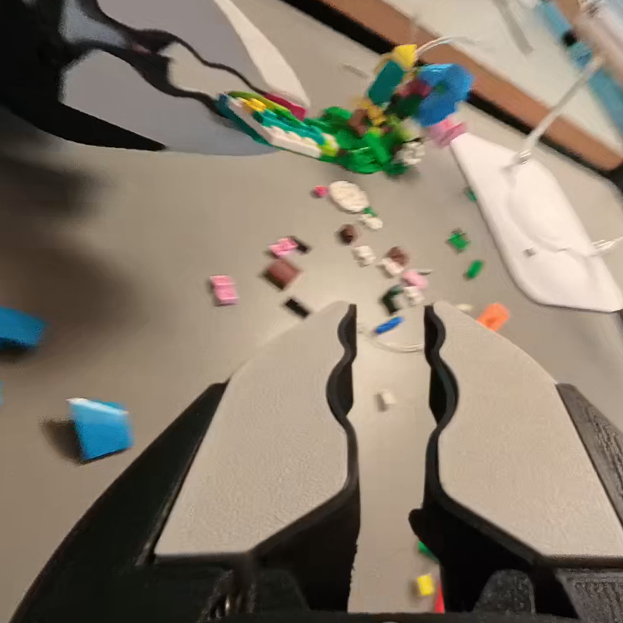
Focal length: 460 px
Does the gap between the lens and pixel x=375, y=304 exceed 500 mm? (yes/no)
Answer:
no
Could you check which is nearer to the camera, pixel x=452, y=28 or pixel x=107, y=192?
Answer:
pixel x=107, y=192
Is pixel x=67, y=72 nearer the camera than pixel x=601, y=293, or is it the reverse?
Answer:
pixel x=67, y=72
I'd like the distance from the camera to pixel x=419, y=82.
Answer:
333 mm
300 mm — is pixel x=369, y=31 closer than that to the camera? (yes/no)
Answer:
no
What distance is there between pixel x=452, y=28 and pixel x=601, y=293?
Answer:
358 mm
